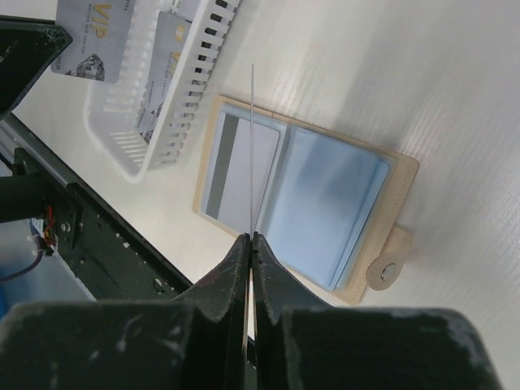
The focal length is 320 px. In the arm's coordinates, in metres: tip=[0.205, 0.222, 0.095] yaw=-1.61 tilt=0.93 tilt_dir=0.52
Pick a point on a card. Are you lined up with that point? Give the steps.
Card: pixel (98, 26)
Spot straight below the gripper: (320, 216)
Offset right in the picture ≈ -0.173 m
Offset up in the picture ≈ 0.142 m
Picture right, in the arm's axes = (cos(yaw), sin(yaw)) = (cos(-1.61), sin(-1.61)) = (-0.039, -0.999)
Picture up, in the arm's axes = (-sin(yaw), cos(yaw)) = (0.999, -0.039)
Move = offset right * picture right + offset up * picture up = -0.173 * (-0.039, -0.999) + 0.142 * (0.999, -0.039) = (0.149, 0.167) m
New position = tip + move = (0.205, 0.222) + (0.149, 0.167) = (0.354, 0.389) m
Length of the move = sqrt(0.149^2 + 0.167^2) = 0.224 m
Lined up (within 0.02 m)? 0.224 >= 0.02, so no
